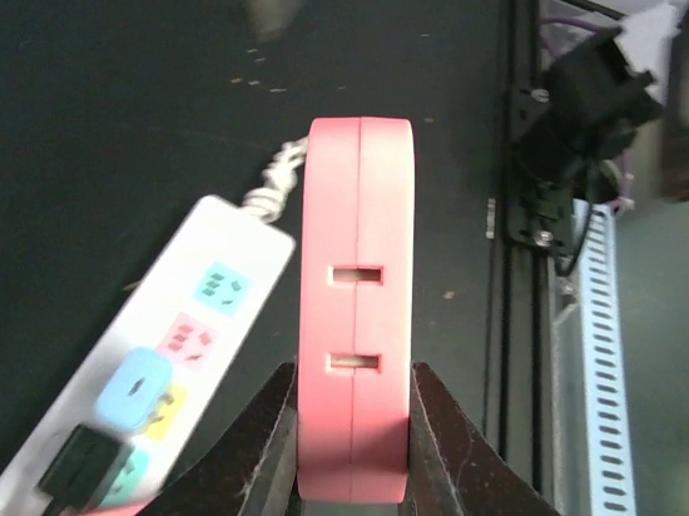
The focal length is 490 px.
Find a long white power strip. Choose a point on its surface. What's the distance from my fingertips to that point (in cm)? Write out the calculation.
Where the fingertips would meet: at (352, 388), depth ≈ 9.6 cm
Long white power strip: at (143, 387), depth ≈ 26.5 cm
Ahead = object depth - fingertip depth = 26.5 - 9.6 = 16.9 cm
Right of the fingertips ≈ -11.3 cm
Down from the fingertips ≈ 5.9 cm
Total distance = √(ahead² + right² + down²) = √(16.9² + (-11.3)² + 5.9²) = 21.2 cm
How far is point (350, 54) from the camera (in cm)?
52.1
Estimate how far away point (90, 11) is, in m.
0.458
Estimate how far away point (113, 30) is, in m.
0.456
